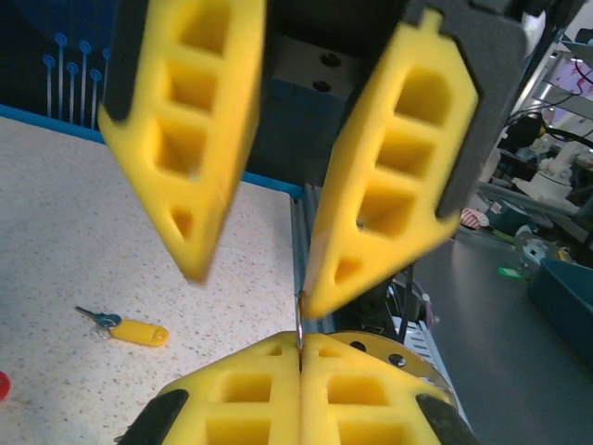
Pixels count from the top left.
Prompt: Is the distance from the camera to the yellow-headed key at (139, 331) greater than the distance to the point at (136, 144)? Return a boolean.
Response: True

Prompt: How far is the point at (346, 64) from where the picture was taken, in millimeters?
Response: 111 millimeters

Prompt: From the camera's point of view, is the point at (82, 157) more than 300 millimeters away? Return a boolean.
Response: True

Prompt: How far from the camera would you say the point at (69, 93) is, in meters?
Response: 0.619 meters

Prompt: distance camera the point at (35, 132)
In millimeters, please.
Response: 557 millimeters

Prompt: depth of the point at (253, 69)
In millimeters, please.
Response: 67 millimeters

